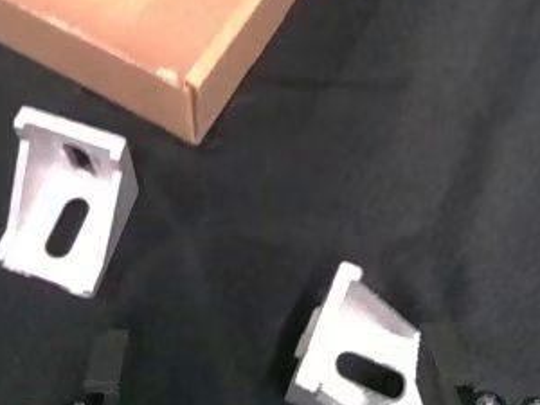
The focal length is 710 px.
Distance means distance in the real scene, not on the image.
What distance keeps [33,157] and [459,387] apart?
142mm

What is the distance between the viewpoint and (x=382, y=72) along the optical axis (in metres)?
0.27

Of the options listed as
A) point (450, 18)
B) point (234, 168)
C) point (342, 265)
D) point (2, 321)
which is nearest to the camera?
point (342, 265)

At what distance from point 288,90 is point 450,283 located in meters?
0.09

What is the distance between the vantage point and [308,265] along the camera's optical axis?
241 millimetres

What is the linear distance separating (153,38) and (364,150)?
0.09 m

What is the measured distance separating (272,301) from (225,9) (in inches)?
4.56

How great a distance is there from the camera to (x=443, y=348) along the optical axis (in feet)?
0.52

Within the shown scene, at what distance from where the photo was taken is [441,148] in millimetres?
261

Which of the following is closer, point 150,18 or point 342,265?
point 342,265

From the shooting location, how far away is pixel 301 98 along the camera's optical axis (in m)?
0.26

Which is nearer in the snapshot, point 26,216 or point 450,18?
point 26,216

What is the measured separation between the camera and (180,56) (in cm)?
26.4

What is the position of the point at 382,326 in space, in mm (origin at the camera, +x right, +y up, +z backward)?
(33, -36, -217)

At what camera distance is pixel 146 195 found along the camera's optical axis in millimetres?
245

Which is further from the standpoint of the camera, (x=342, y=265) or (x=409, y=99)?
(x=409, y=99)

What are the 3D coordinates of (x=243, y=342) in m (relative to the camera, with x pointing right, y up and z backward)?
(-0.009, -0.044, -0.229)

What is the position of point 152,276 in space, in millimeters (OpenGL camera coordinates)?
(-39, -24, -235)

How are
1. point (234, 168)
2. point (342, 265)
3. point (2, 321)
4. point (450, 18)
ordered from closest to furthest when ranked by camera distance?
point (342, 265), point (2, 321), point (234, 168), point (450, 18)

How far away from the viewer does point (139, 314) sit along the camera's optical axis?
0.23 meters

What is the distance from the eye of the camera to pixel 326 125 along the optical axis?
0.856 ft

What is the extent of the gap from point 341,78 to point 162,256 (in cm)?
9.6
